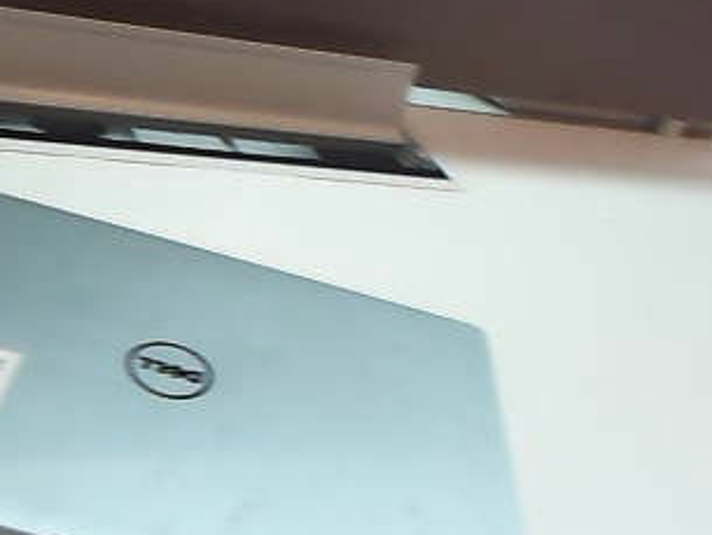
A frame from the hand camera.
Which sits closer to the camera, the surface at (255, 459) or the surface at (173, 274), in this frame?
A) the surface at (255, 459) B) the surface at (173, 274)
A) the surface at (255, 459)

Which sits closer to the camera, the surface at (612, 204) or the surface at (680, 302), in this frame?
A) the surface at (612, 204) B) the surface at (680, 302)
B) the surface at (680, 302)

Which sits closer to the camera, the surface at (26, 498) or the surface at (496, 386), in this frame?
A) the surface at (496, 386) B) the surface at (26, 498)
B) the surface at (26, 498)

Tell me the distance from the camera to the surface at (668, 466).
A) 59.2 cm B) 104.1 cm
A) 59.2 cm

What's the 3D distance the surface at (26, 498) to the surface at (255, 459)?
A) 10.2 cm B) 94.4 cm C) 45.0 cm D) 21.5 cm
A) 10.2 cm

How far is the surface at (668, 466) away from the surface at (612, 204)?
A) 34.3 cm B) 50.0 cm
A) 34.3 cm

